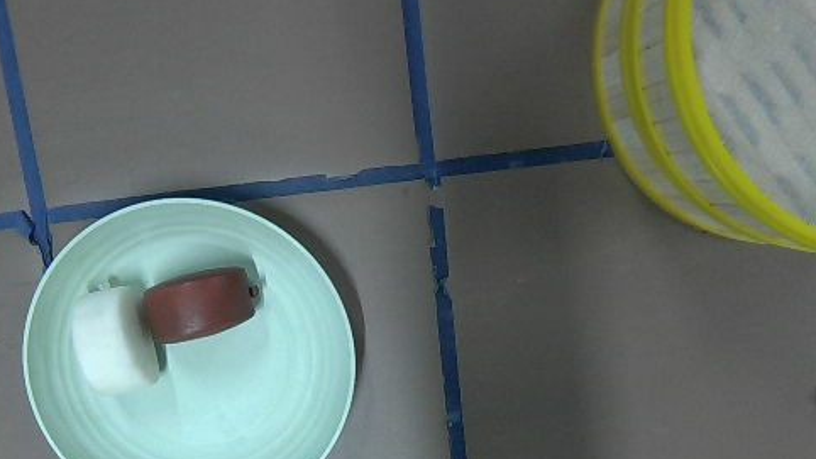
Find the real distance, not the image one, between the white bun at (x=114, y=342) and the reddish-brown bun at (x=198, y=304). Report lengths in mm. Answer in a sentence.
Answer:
Measured in 3D, the distance from the white bun at (x=114, y=342) to the reddish-brown bun at (x=198, y=304) is 55 millimeters.
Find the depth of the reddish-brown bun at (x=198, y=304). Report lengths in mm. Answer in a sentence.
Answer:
Relative to the camera, the reddish-brown bun at (x=198, y=304) sits at a depth of 448 millimeters.
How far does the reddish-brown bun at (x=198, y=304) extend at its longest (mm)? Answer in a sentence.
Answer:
The estimated length of the reddish-brown bun at (x=198, y=304) is 66 millimeters.
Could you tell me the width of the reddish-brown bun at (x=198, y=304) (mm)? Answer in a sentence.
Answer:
A grasp on the reddish-brown bun at (x=198, y=304) requires a jaw opening of about 35 millimeters.
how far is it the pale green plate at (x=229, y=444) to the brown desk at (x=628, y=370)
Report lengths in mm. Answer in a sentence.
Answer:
The distance separating the pale green plate and the brown desk is roughly 261 millimeters.
